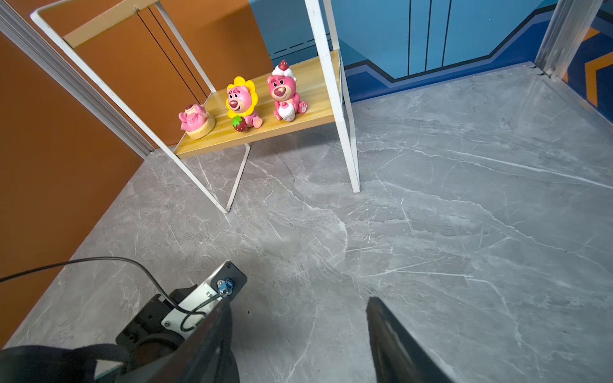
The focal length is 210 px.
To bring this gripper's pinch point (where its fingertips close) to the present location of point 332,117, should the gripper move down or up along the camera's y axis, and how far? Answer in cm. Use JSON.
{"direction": "up", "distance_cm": 13.3}

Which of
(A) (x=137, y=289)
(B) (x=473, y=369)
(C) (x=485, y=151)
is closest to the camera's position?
(B) (x=473, y=369)

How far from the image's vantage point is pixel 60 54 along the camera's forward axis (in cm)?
61.9

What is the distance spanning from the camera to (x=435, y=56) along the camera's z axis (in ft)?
1.627

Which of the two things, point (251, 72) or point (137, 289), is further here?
point (251, 72)

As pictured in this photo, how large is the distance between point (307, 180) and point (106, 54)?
0.665 meters

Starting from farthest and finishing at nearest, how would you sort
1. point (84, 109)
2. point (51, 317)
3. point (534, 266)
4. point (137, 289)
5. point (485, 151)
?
point (84, 109) > point (51, 317) > point (137, 289) > point (485, 151) > point (534, 266)

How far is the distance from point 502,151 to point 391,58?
0.995 ft

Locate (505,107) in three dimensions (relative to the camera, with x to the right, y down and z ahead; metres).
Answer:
(0.381, -0.133, 0.395)

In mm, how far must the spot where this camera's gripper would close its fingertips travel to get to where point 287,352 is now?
243

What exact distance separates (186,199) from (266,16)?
0.454m

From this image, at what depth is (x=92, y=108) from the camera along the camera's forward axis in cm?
70.5

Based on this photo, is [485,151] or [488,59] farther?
[488,59]

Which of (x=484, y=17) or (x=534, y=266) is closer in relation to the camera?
(x=534, y=266)

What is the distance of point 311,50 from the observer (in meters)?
0.524

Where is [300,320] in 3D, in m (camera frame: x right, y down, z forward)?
(0.002, 0.176, 0.298)

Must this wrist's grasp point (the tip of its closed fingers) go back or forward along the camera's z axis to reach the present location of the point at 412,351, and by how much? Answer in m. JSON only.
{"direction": "back", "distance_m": 0.031}

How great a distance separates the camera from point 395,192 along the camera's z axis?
0.368 m

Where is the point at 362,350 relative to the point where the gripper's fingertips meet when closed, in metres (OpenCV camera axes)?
(0.077, 0.135, 0.162)

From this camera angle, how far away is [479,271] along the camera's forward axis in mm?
263

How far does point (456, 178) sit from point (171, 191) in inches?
26.03

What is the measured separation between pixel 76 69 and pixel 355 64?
82.4 cm

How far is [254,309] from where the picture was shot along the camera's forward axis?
0.328 m

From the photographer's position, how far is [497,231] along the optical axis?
28.2cm

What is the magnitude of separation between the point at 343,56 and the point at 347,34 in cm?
4.4

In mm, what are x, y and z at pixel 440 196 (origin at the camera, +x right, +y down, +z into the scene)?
(222, 17, 337)

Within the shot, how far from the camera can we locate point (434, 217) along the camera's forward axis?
1.052 ft
